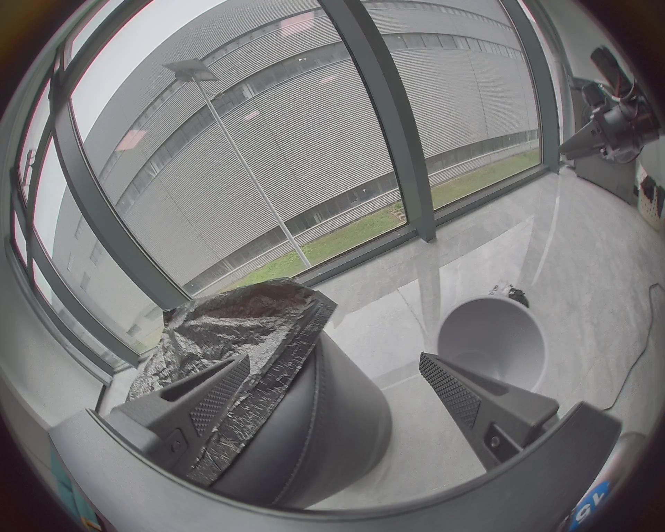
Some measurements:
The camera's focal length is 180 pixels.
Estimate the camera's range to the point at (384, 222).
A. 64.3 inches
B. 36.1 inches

B

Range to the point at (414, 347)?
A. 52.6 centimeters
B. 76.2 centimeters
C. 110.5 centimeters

A

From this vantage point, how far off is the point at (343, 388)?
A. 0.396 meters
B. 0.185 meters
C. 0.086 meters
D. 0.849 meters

B

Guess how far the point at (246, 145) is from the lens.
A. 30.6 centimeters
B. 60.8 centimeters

B

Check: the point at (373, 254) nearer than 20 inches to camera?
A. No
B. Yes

A

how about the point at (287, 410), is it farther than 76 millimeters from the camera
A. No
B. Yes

B

